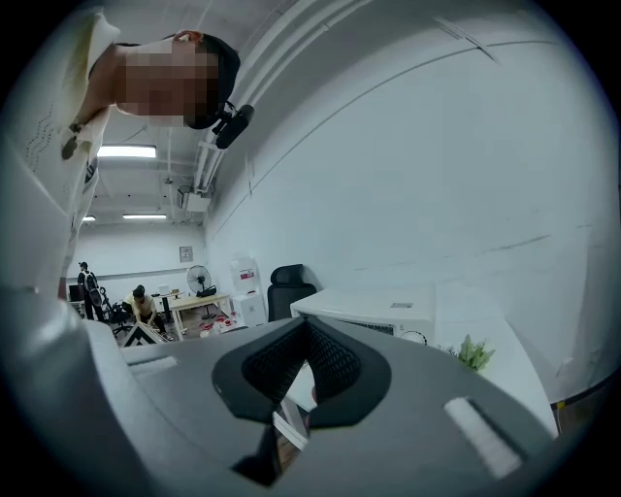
I'd like to know the distance between the surface at (264, 304) and the surface at (430, 227). A rough figure will do.
176 cm
Work out whether the surface at (264, 304) or the surface at (330, 153) is the more distant one.
the surface at (264, 304)
Which sits further from the lens, the surface at (400, 132) or the surface at (336, 194)?
the surface at (336, 194)
310 cm — is the surface at (232, 300) closer than that to the camera?
yes
Looking at this photo, what's the depth of the surface at (430, 227)? A rough figure will do.
55 cm
